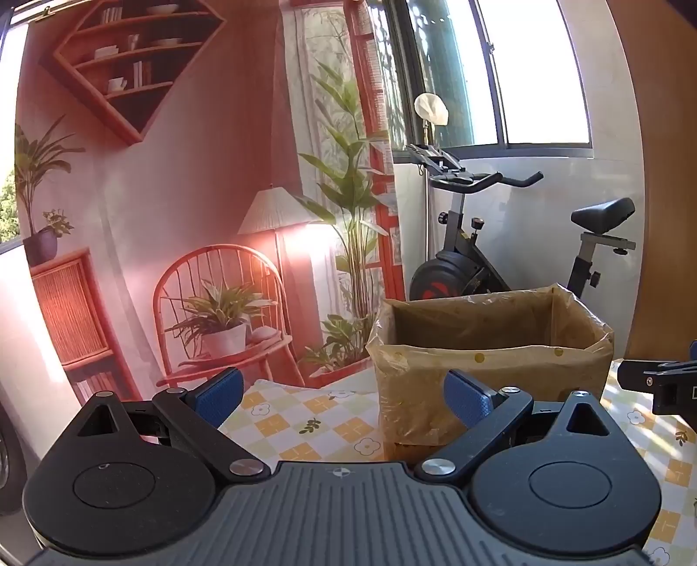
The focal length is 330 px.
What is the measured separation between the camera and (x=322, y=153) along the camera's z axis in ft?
3.16

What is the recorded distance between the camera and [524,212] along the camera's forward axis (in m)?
1.25

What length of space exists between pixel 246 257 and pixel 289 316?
0.794 ft

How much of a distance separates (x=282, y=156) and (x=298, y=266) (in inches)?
13.62

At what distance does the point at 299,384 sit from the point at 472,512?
1107 millimetres

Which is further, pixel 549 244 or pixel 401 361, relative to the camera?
pixel 549 244

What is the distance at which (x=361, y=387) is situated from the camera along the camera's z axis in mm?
1262

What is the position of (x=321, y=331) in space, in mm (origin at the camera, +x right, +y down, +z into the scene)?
(-71, 126, 1111)

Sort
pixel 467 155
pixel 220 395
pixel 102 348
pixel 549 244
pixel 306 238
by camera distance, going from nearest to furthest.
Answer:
1. pixel 220 395
2. pixel 102 348
3. pixel 306 238
4. pixel 549 244
5. pixel 467 155

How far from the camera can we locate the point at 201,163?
770mm

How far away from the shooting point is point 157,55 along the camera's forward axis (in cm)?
60.3

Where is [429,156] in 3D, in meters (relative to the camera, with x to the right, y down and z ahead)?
(0.362, -0.575, 1.239)

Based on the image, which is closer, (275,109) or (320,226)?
(275,109)

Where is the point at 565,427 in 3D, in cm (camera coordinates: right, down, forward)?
(5.9, 3.5, 6.7)

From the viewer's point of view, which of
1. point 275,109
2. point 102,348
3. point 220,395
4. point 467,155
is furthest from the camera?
point 467,155

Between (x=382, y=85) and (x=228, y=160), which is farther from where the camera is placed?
(x=382, y=85)

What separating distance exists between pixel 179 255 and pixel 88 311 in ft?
1.01

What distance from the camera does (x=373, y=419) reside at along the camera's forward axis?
57.0cm

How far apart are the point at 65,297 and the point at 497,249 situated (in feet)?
5.57

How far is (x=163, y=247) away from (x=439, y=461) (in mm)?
877

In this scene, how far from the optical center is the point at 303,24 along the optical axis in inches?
31.64

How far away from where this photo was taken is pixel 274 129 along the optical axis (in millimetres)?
859

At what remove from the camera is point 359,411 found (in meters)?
0.60
